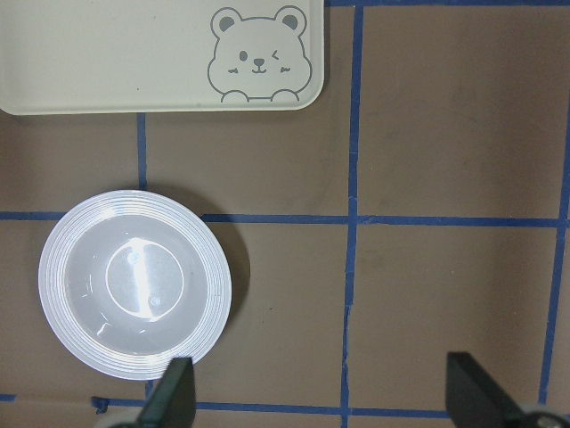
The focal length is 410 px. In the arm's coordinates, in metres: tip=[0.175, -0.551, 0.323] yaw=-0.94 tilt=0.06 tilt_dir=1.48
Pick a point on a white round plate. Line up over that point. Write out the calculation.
White round plate: at (135, 283)
Where the gripper would land: (311, 243)
Offset right in the image ≈ -0.212 m
Offset up in the image ≈ -0.044 m
Image right, in the arm's axes = (cos(yaw), sin(yaw)) = (cos(-0.94), sin(-0.94)) = (0.590, -0.808)
Image up, in the arm's axes = (-sin(yaw), cos(yaw)) = (0.808, 0.590)
Move = offset right · image right + offset up · image up = -0.212 · (0.590, -0.808) + (-0.044) · (0.808, 0.590) = (-0.161, 0.145) m
New position = tip + move = (0.175, -0.551) + (-0.161, 0.145) = (0.014, -0.406) m
Distance to move = √((-0.161)² + 0.145²) = 0.217 m
Lined up before moving (within 0.02 m)? 0.217 ≥ 0.02, so no
